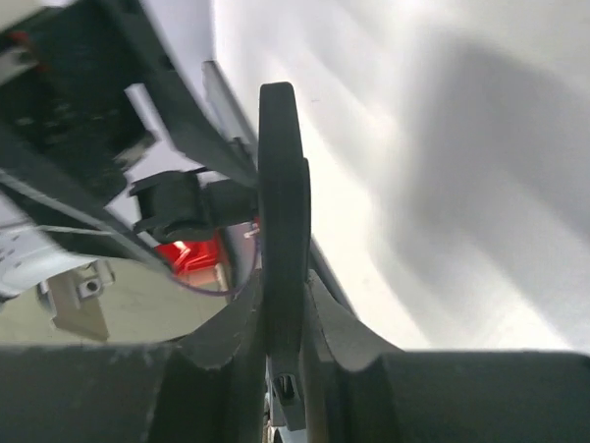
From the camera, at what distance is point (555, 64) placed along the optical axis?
0.128m

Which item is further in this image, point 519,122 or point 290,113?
point 519,122

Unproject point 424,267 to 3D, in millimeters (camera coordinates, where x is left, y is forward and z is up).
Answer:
(-74, 218, -26)

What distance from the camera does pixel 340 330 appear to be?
0.086 m

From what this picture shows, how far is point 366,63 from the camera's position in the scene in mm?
228

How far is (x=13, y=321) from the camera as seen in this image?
8.430 feet

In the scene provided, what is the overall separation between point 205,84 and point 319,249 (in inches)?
19.19

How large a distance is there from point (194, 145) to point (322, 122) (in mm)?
112

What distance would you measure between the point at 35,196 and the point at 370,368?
19.0cm

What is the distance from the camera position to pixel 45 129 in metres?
0.200

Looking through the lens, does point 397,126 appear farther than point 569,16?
Yes

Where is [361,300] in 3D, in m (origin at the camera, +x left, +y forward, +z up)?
(-0.053, 0.302, -0.062)

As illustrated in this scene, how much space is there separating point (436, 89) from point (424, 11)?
3.5 cm

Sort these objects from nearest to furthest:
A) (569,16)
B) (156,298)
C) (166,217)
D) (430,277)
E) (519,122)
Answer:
1. (569,16)
2. (519,122)
3. (430,277)
4. (166,217)
5. (156,298)

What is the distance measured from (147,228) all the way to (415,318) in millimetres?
323

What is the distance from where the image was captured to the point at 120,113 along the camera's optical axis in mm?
237

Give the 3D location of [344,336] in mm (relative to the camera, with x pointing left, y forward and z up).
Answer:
(-11, 82, -25)

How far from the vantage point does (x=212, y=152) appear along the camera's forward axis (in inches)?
8.84

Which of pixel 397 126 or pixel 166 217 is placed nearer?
pixel 397 126

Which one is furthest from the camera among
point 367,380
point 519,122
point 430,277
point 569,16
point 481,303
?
point 430,277

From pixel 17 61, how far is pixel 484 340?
0.260 m

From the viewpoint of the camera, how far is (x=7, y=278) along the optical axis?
1.400ft

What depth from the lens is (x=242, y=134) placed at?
52.8 centimetres
